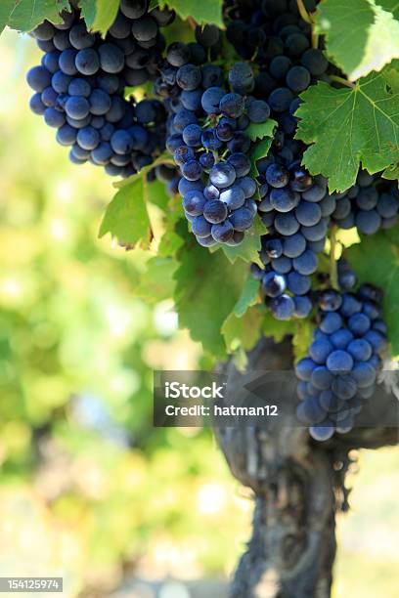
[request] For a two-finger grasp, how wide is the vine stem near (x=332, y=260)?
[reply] Approx. 0.5 centimetres.
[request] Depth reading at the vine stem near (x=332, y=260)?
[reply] Approx. 93.1 centimetres.
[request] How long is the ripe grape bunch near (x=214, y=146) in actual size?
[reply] Approx. 13.7 centimetres.
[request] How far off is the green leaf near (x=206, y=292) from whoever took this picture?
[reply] Approx. 95.6 centimetres.
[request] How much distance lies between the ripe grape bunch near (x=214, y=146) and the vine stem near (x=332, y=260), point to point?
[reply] Approx. 18.1 centimetres.
